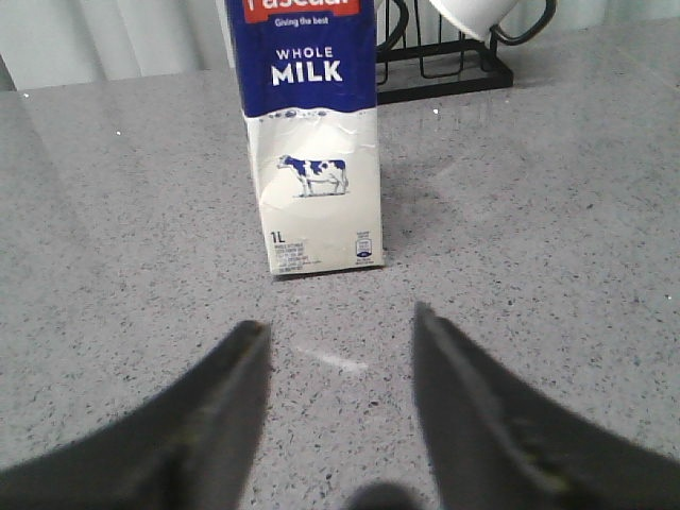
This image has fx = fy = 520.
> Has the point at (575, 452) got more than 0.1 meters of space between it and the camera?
no
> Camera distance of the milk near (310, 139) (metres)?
0.282 meters
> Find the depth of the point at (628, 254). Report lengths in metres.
0.325 meters
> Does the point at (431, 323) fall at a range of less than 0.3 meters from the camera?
yes
